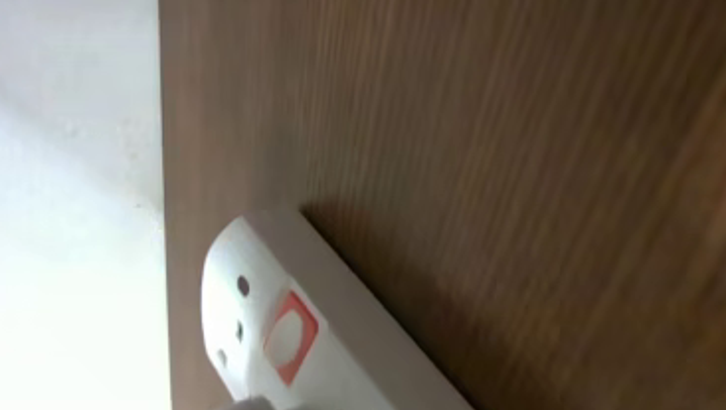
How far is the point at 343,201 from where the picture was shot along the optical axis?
0.181 m

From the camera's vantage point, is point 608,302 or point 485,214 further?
point 485,214

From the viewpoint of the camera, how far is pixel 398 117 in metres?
0.153

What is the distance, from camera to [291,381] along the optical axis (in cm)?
17.1

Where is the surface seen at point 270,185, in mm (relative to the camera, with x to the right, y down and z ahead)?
(-30, -6, 219)

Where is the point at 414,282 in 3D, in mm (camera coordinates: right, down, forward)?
(13, 20, 160)

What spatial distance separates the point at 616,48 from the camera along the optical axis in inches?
3.98

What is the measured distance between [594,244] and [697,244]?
0.020 meters

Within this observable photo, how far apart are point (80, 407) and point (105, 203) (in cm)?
13.5

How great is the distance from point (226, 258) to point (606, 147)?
123 millimetres

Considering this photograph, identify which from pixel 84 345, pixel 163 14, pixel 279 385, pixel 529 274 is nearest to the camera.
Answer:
pixel 529 274

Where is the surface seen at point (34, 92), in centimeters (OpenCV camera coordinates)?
(-12.5, -4.3, 26.3)

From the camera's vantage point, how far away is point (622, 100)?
4.01 inches

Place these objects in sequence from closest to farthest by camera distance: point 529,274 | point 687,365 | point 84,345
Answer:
point 687,365 < point 529,274 < point 84,345

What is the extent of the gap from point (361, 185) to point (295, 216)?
0.034 metres

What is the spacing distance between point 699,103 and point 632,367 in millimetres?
48

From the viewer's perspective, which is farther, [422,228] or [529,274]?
[422,228]

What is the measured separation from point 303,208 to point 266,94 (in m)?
0.038

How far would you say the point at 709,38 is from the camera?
8.8 cm

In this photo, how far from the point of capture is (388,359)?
0.511ft

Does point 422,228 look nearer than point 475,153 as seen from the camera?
No

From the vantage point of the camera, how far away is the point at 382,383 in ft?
0.490

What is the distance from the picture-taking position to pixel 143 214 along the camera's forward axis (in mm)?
321
